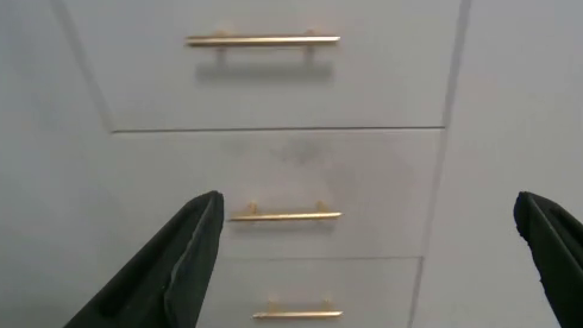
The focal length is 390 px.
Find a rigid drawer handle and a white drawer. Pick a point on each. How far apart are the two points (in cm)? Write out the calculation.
Rigid drawer handle: at (309, 39), depth: about 35.4 cm
White drawer: at (362, 170), depth: about 46.1 cm
Gap across the image: about 12.1 cm
Depth gap = 46.1 - 35.4 = 10.7 cm
Total distance = sqrt(gap across the image^2 + depth gap^2) = sqrt(12.1^2 + 10.7^2) = 16.2 cm
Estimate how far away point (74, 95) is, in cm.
39.2
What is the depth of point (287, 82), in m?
0.39
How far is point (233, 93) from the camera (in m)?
0.40
